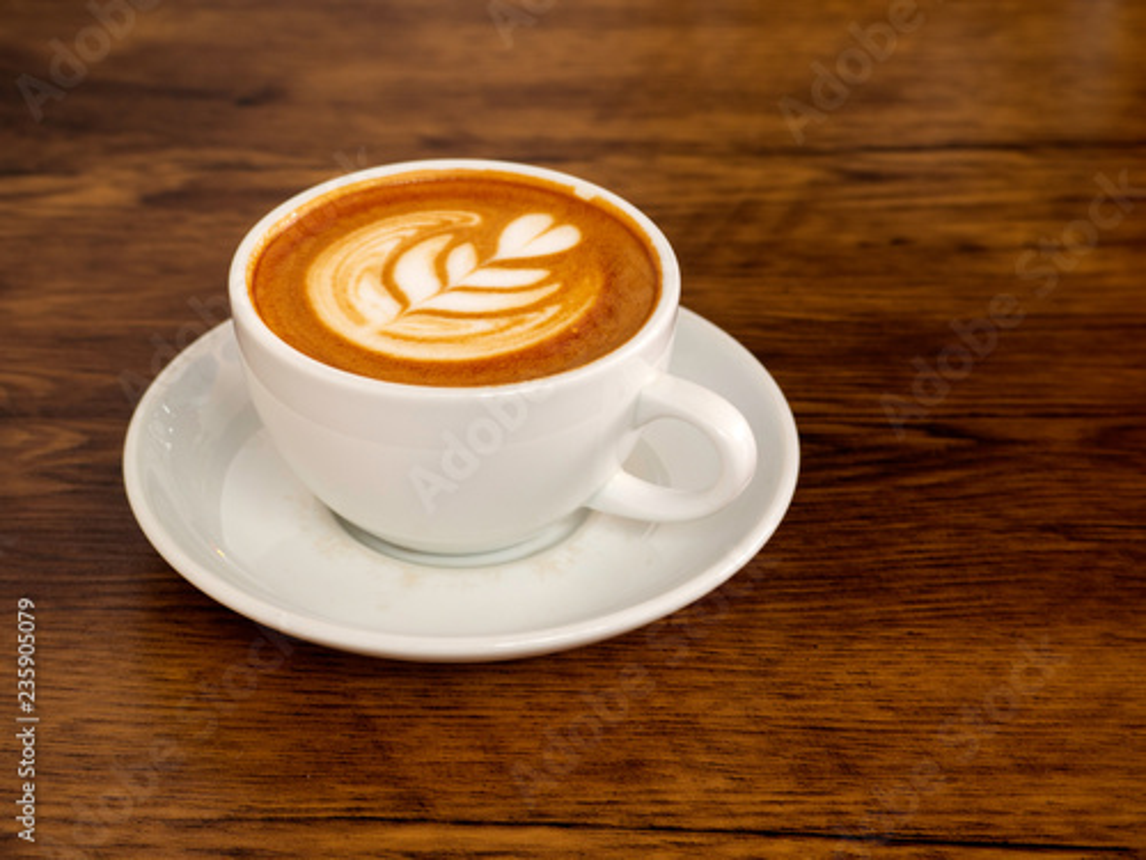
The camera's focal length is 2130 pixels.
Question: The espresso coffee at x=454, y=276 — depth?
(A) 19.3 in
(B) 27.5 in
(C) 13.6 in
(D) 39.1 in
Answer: A

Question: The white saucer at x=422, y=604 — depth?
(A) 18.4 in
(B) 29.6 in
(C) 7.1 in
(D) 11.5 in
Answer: A

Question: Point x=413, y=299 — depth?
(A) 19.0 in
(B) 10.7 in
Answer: A

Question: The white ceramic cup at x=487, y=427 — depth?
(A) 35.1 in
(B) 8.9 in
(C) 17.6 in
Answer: C

